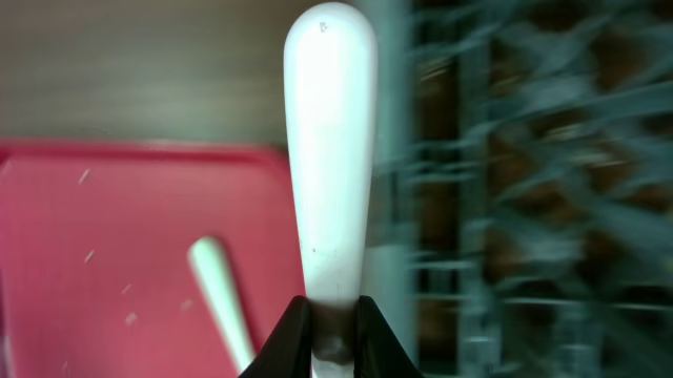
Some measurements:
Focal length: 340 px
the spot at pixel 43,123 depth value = 10.5 inches.
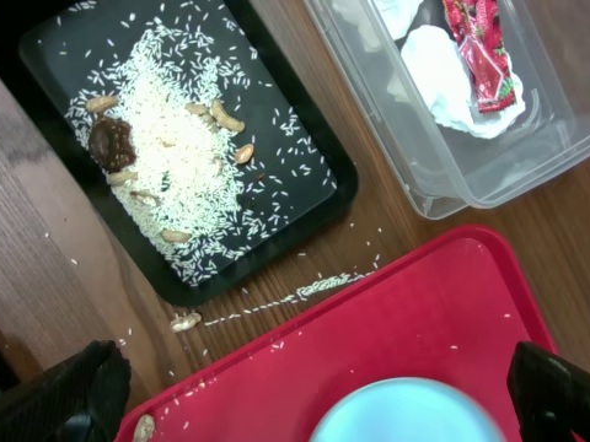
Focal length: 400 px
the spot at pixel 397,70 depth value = 10.3 inches.
